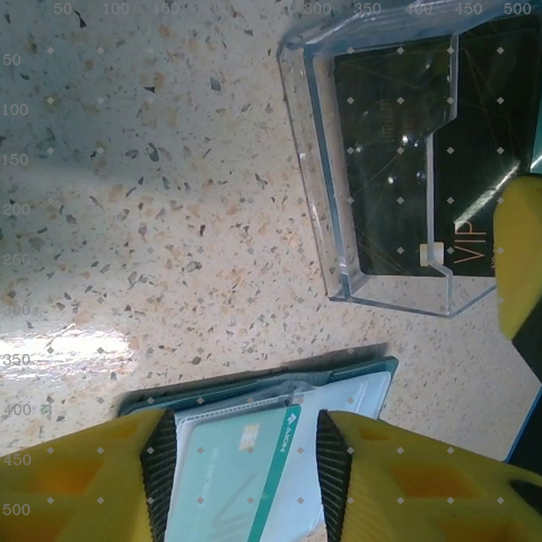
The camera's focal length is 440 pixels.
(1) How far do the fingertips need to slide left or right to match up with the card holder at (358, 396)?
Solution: In the left-right direction, the card holder at (358, 396) is displaced from the claw by 56 mm right.
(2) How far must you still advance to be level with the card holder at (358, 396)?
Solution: Along the gripper's pointing direction, the card holder at (358, 396) lies ahead of the fingertips by 100 mm.
